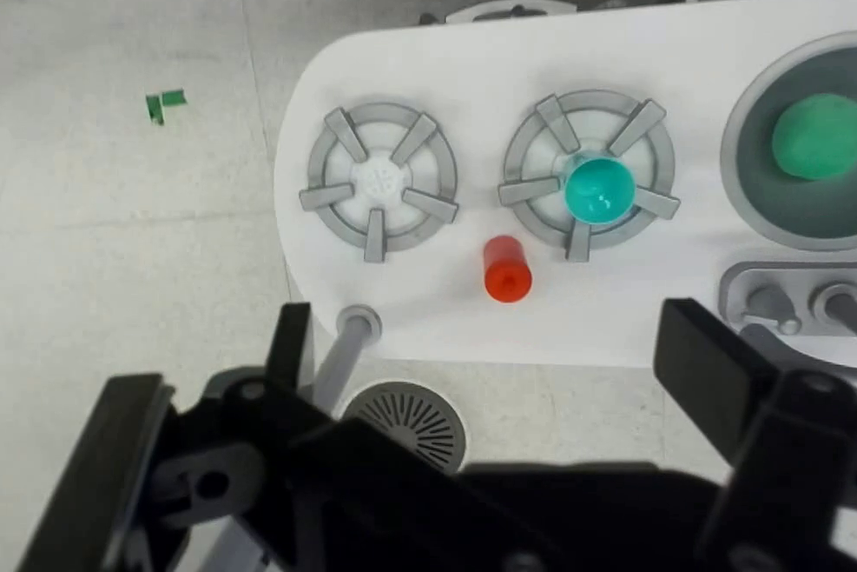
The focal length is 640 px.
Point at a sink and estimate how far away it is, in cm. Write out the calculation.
Position in the image: (755, 180)
Opposite edges: (824, 38), (824, 249)
Size in the image = 249 − 38 = 211 px
Actual size ≈ 17.0 cm
Distance = focal length × actual size ÷ size in the image = 640 × 17.0 ÷ 211 = 51.6 cm
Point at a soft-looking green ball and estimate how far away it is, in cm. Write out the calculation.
Position in the image: (821, 136)
Opposite edges: (822, 93), (822, 180)
Size in the image = 180 − 93 = 87 px
Actual size ≈ 6.9 cm
Distance = focal length × actual size ÷ size in the image = 640 × 6.9 ÷ 87 = 50.8 cm
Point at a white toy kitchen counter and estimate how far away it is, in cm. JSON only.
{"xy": [471, 51], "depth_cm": 54.1}
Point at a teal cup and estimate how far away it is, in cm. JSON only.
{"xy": [599, 191], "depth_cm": 49.9}
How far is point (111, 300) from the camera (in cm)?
124.7
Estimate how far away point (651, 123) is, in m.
0.52
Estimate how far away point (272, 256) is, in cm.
115.8
